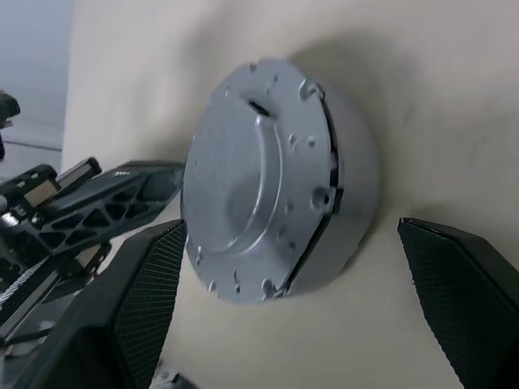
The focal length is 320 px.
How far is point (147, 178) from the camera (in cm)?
14.7
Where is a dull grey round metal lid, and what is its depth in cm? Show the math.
Pixel: (258, 162)
Edges: (251, 301), (261, 61)
Span in pixels = sqrt((261 - 251)^2 + (301 - 61)^2) = 240 px
Actual span: about 8.3 cm
Depth = focal length * actual span / span in pixels = 320 * 8.3 / 240 = 11.1 cm
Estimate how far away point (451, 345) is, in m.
0.07
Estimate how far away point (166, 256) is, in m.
0.08
